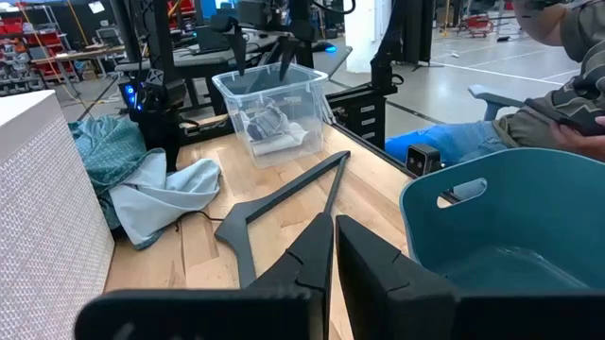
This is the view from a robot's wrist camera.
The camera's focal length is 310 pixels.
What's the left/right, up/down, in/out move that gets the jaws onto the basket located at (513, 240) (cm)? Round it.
23 to the right / 14 down / 21 forward
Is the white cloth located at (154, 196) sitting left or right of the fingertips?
left
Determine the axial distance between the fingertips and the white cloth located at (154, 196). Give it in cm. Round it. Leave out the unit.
31
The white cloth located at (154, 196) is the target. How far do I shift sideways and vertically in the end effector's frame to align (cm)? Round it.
23 to the left / 13 down
